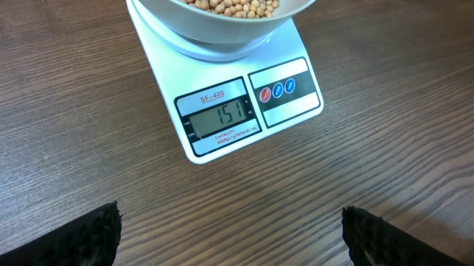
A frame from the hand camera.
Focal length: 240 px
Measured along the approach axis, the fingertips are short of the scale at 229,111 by 13.6 centimetres.
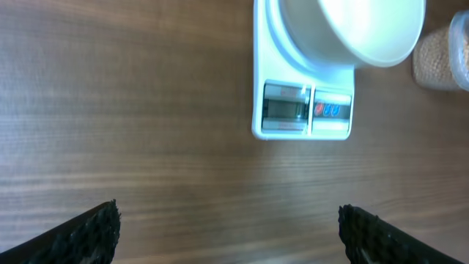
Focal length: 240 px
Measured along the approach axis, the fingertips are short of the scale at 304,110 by 19.7 centimetres.
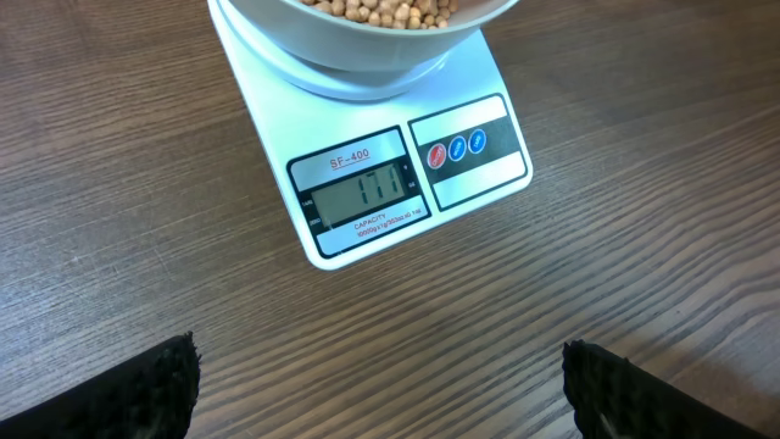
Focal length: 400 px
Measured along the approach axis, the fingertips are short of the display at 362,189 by 13.1 centimetres.
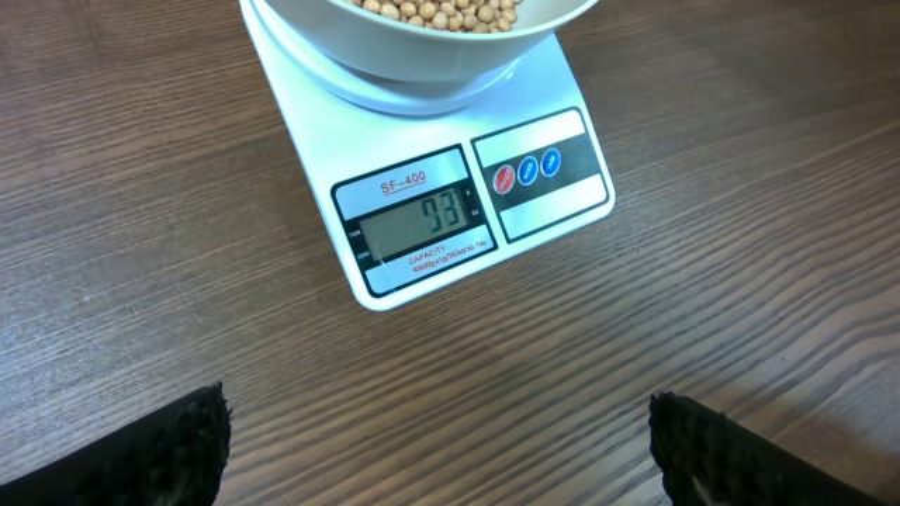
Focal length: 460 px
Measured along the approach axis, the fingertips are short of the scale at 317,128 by 13.8 centimetres.
